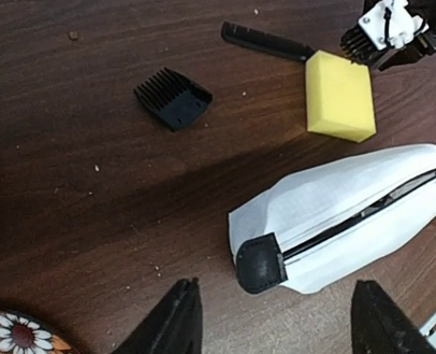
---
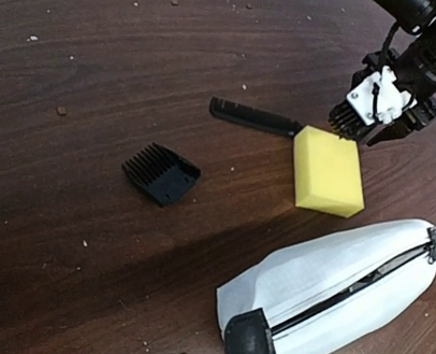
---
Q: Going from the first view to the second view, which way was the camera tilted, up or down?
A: up
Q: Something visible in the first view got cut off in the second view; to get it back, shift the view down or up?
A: down
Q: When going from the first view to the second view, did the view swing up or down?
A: up
